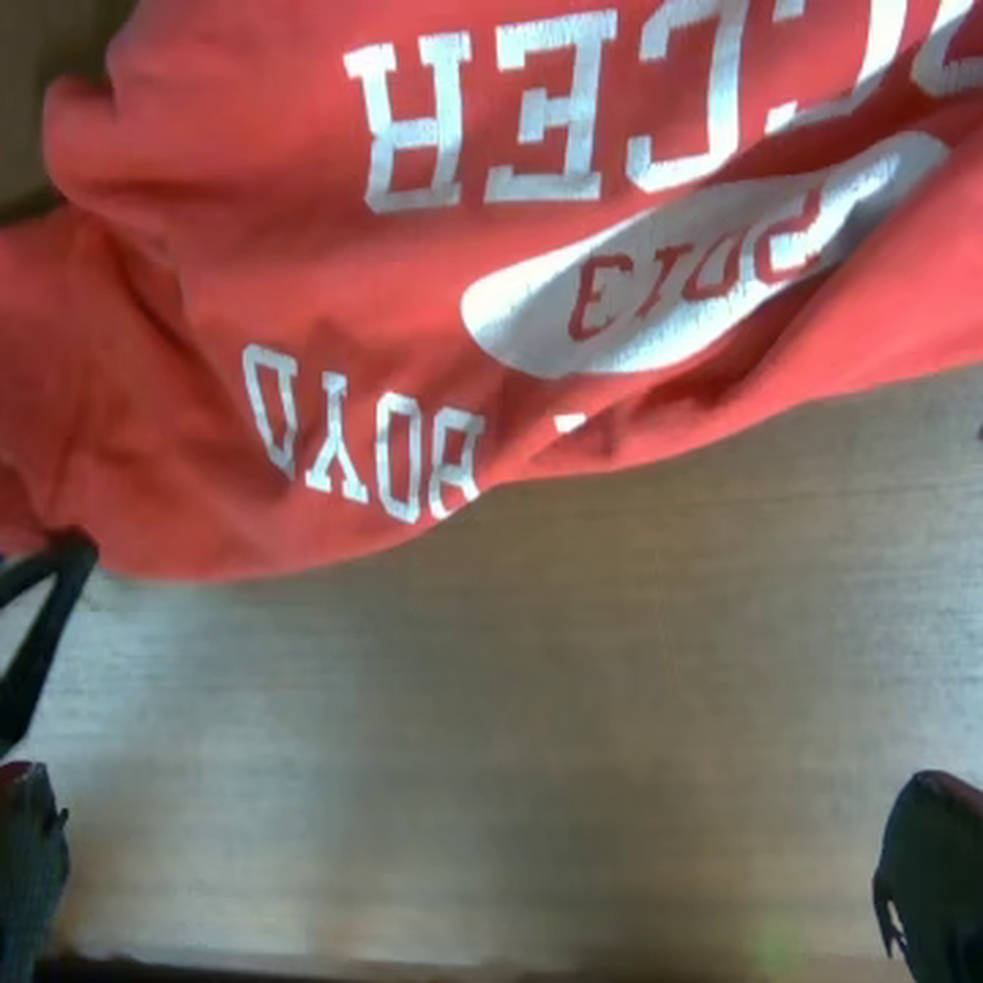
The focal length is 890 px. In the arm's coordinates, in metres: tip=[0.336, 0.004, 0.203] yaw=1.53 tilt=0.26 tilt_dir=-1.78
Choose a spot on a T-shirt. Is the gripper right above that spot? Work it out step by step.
T-shirt: pixel (465, 247)
Where the gripper would land: (634, 377)
Error right in the image ≈ -0.055 m
Error up in the image ≈ 0.034 m
Image right, in the arm's axes = (cos(yaw), sin(yaw)) = (cos(1.53), sin(1.53)) = (0.041, 0.999)
Image up, in the arm's axes = (-sin(yaw), cos(yaw)) = (-0.999, 0.041)
Move = error right · image right + error up · image up = -0.055 · (0.041, 0.999) + 0.034 · (-0.999, 0.041) = (-0.036, -0.054) m
Goal = tip + move = (0.336, 0.004) + (-0.036, -0.054) = (0.300, -0.050) m
Distance to move = √((-0.036)² + (-0.054)²) = 0.065 m
Lined up (within 0.02 m)? 0.065 ≥ 0.02, so no
